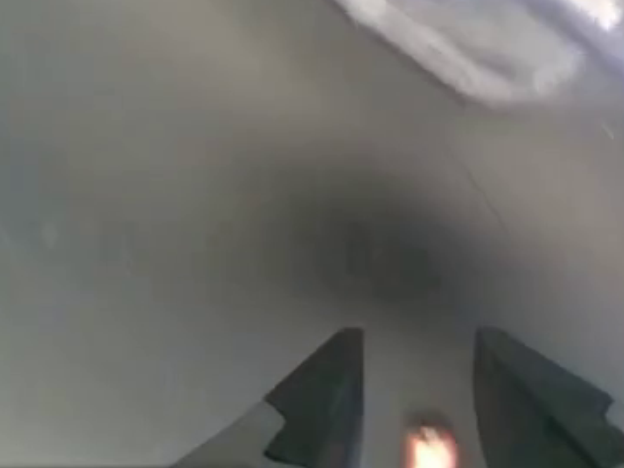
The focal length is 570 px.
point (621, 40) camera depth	146 mm.
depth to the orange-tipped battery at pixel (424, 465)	165 mm.
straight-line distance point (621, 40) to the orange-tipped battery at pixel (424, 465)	133 mm.
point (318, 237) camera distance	164 mm.
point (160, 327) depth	169 mm.
